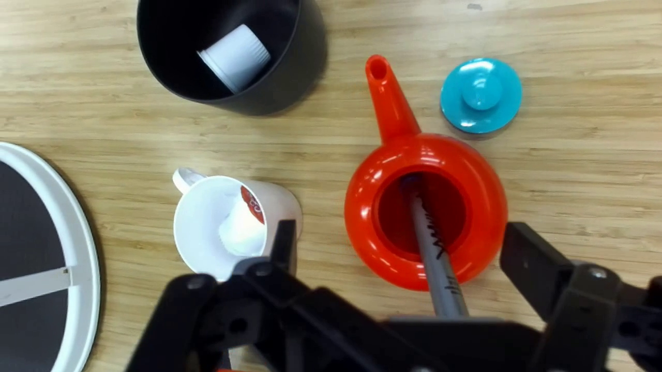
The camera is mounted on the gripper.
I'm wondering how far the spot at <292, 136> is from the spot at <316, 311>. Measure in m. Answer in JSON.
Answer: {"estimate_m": 0.259}
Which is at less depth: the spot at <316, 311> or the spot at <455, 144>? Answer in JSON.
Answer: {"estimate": "spot at <316, 311>"}
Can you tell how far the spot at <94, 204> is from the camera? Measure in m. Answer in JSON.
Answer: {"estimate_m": 0.393}
